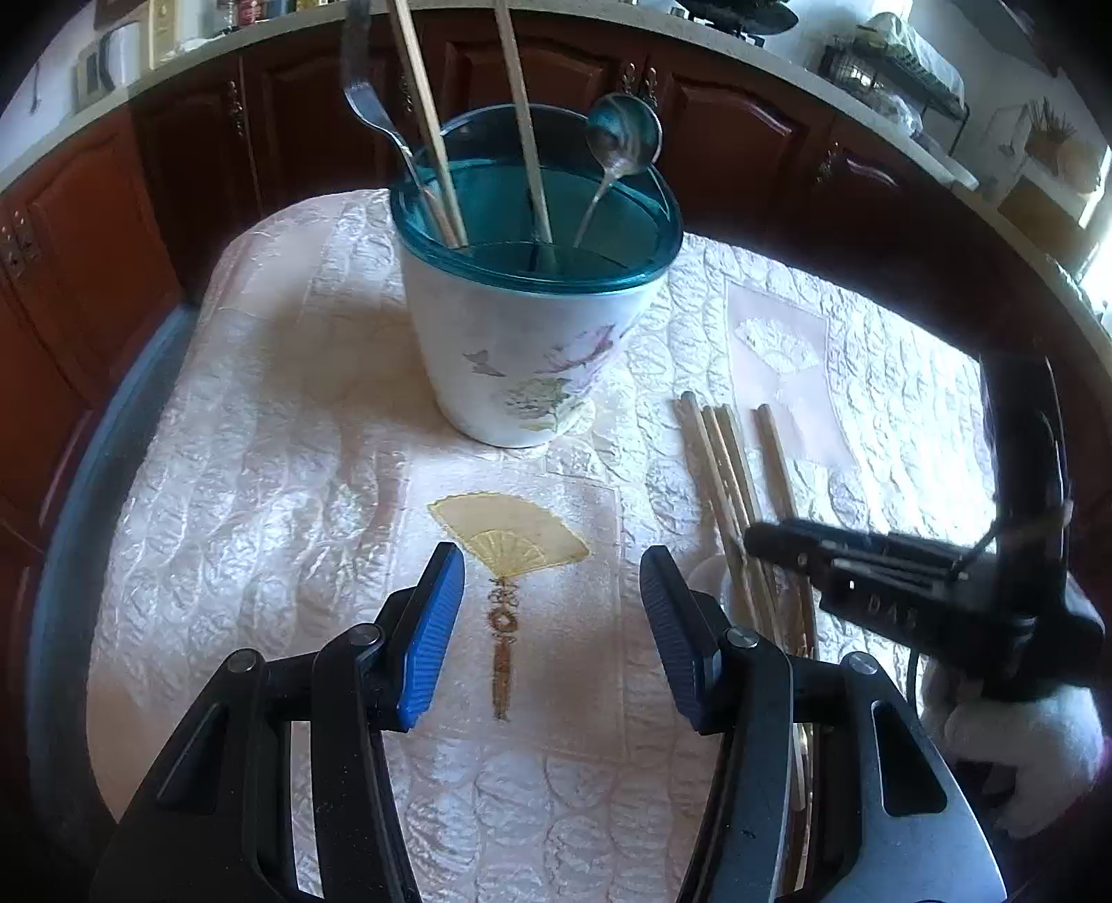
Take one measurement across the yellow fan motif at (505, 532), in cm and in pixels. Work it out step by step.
True span ~ 3.9 cm
Endpoints: (478, 560), (535, 503)
Apparent span = sqrt((535 - 478)**2 + (560 - 503)**2) = 81 px
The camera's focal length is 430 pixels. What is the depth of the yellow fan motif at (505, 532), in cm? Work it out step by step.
Distance = focal length * true span / apparent span = 430 * 3.9 / 81 = 20.7 cm
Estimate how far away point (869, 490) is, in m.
0.245
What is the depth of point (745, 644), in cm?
7.5
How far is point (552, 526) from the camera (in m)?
0.201
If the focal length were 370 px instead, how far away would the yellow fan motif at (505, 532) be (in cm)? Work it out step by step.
Distance = focal length * true span / apparent span = 370 * 3.9 / 81 = 17.8 cm
